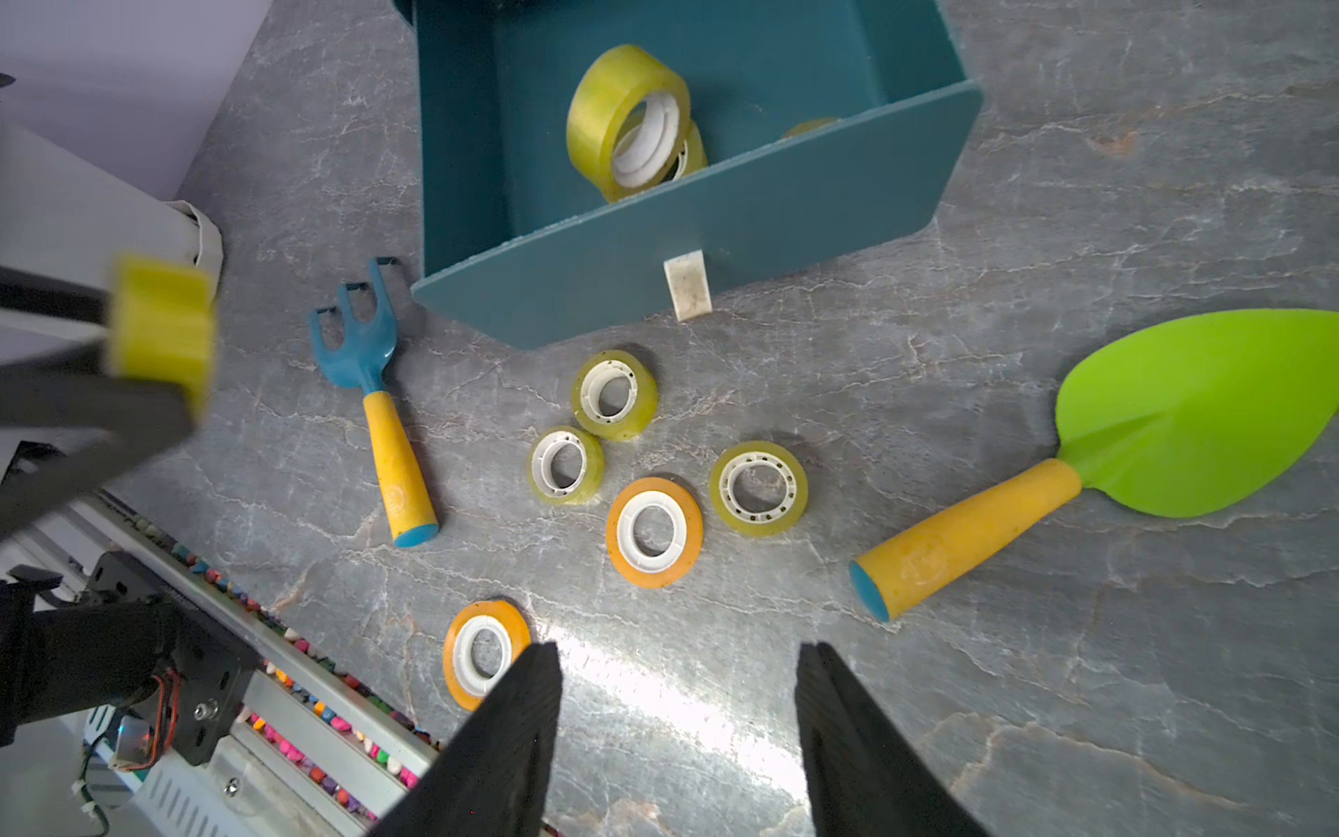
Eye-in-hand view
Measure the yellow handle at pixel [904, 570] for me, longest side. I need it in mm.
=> 105 mm.
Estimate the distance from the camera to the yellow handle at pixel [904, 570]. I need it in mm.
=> 189 mm.
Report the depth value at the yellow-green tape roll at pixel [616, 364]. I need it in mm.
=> 273 mm.
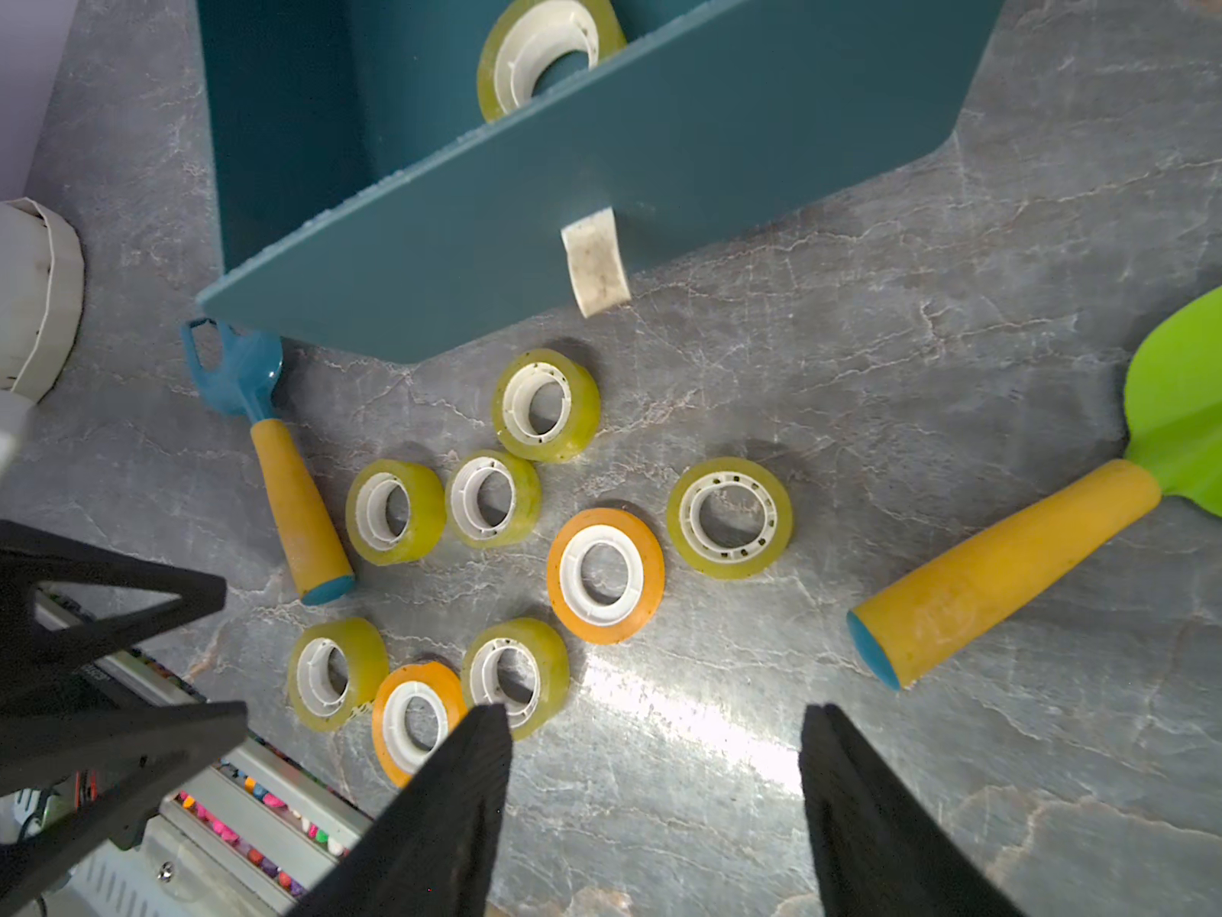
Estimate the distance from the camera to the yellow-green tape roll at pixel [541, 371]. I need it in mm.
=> 238 mm.
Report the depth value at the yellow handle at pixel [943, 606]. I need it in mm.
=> 157 mm.
